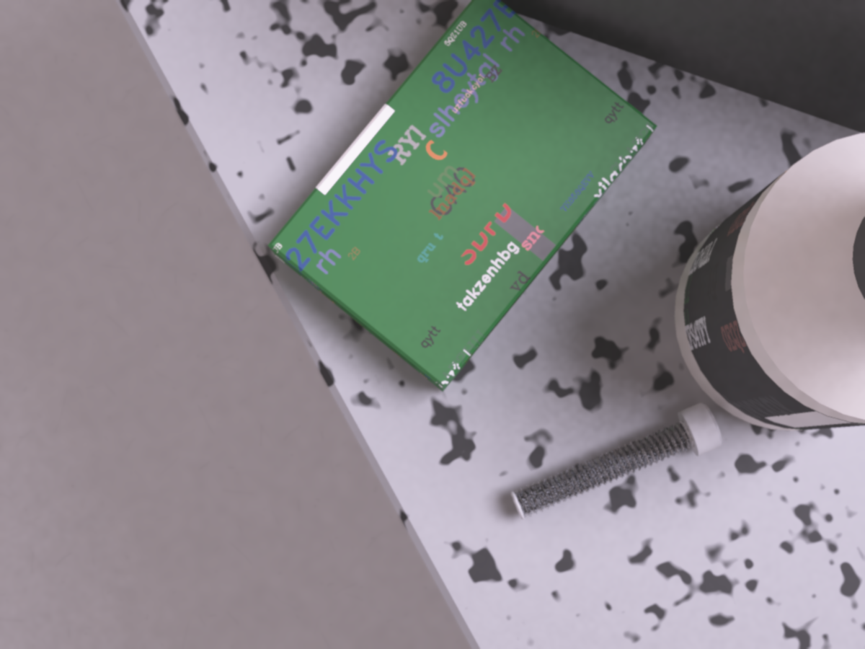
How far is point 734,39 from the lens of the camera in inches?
14.71

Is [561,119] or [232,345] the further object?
[232,345]

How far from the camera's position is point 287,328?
1.153 m

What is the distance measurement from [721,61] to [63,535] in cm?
85.3

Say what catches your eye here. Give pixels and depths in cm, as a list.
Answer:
- box (462, 189): 38.7 cm

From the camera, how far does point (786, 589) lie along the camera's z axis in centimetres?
40.1

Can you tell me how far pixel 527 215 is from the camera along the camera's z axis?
0.387m

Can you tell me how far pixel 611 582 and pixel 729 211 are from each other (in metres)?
0.103

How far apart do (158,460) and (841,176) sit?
2.931 feet

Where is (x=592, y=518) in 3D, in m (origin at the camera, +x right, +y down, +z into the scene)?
(0.042, 0.051, 0.402)

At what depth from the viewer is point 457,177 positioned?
388 millimetres

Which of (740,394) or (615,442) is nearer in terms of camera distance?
(740,394)

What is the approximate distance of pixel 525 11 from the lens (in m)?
0.409

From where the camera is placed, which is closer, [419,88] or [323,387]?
[419,88]

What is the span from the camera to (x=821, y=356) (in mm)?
307

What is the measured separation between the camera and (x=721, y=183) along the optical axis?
41.0 cm

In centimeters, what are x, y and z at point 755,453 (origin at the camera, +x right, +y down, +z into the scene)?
(8.5, 3.4, 40.4)

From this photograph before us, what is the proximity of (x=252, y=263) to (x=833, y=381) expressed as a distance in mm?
877
